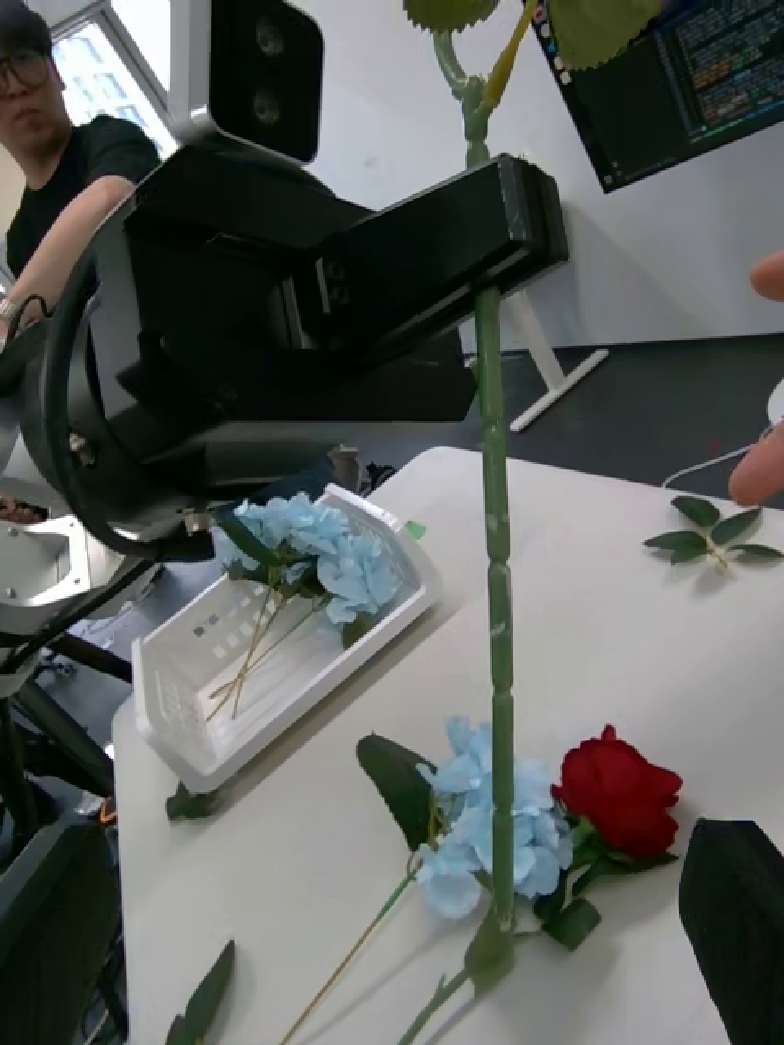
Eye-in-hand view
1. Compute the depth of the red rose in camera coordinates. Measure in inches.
16 inches
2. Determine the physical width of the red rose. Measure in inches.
2 inches
